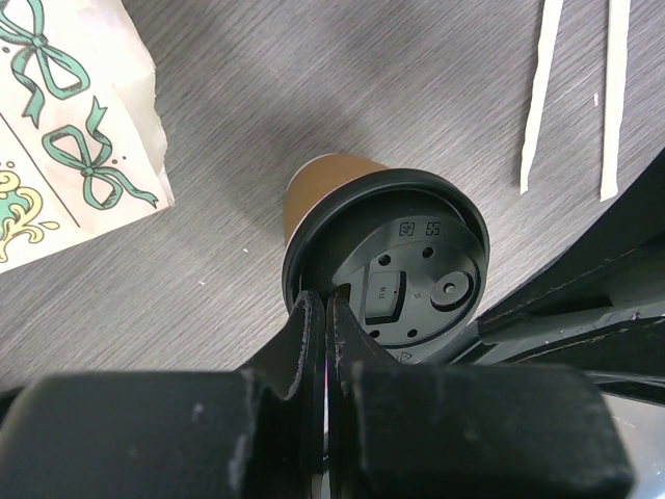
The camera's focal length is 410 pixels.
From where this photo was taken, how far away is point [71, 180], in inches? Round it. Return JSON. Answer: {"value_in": 5}
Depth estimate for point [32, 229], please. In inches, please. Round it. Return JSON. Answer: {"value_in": 5}
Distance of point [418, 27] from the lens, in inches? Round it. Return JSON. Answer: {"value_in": 9}
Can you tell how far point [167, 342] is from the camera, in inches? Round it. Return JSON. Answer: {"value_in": 11}
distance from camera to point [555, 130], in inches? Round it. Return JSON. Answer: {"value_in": 11}
